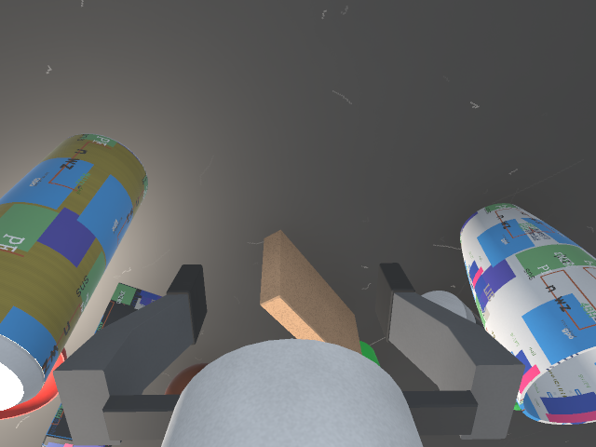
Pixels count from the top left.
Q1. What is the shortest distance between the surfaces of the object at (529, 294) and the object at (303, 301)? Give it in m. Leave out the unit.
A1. 0.089

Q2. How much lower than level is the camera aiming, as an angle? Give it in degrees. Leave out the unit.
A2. 53

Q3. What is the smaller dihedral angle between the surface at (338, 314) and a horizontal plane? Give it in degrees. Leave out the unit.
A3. 90

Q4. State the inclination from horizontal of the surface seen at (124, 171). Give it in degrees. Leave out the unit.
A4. 90

